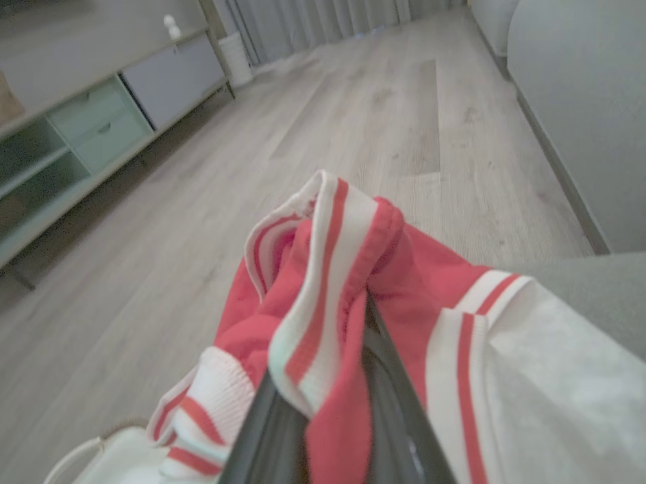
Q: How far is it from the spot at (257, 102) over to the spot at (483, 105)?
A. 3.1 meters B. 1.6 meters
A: B
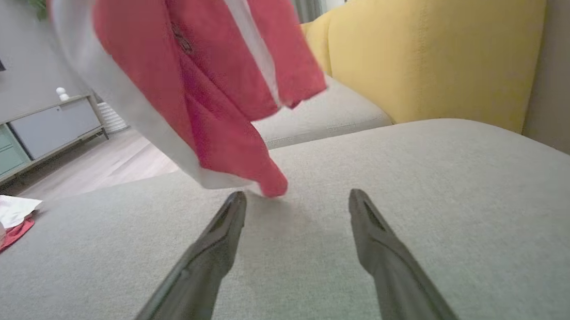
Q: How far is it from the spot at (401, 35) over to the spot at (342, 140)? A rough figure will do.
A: 0.3 meters
